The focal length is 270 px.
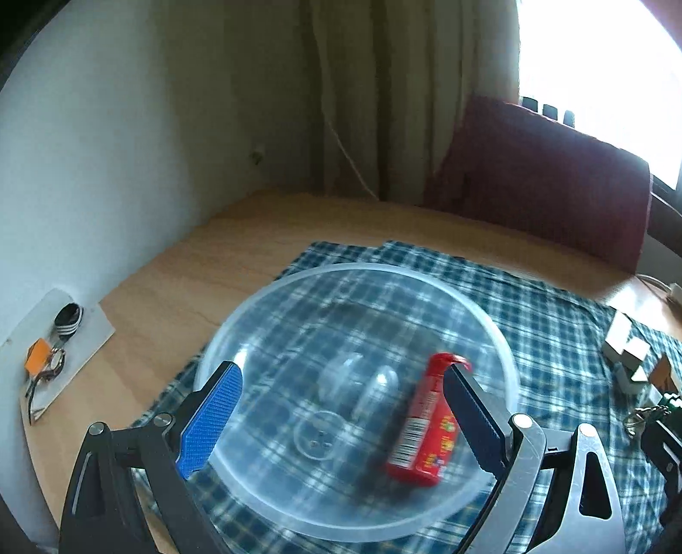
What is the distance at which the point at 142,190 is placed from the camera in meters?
0.341

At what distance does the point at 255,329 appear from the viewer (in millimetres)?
232

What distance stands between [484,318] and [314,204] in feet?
1.215

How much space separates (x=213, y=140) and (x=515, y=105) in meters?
0.604

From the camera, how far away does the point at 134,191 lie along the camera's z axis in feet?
1.073

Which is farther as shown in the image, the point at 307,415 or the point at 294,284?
the point at 294,284

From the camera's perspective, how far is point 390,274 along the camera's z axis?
247mm

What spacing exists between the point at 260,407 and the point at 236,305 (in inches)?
5.07

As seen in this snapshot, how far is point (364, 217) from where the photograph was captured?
1.377ft

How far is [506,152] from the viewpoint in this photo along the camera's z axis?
396 millimetres

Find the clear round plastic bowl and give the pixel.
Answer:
[272,294]

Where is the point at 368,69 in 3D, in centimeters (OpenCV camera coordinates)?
(6.7, -49.9, 48.8)

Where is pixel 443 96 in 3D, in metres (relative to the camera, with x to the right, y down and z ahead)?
(0.219, -0.390, 0.441)

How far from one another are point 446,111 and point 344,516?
2.130ft

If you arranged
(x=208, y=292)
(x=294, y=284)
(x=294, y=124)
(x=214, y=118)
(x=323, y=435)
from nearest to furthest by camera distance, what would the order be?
(x=323, y=435)
(x=294, y=284)
(x=208, y=292)
(x=214, y=118)
(x=294, y=124)

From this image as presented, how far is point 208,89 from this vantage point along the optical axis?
0.368 meters

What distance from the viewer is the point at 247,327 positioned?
0.219 meters

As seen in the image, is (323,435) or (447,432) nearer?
(447,432)
